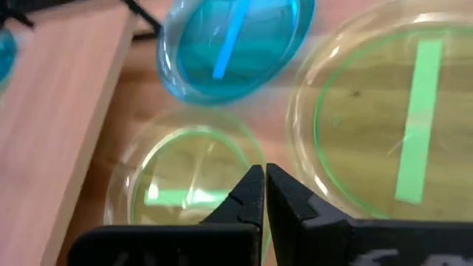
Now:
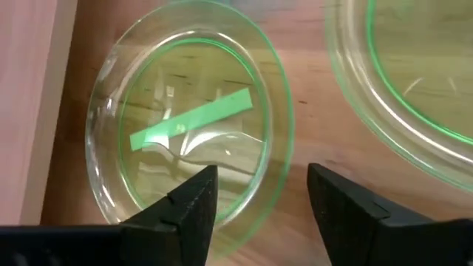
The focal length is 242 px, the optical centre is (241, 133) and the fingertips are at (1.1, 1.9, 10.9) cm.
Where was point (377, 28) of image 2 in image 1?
[318, 131]
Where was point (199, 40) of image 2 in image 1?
[199, 133]
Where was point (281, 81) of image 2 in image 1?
[258, 162]
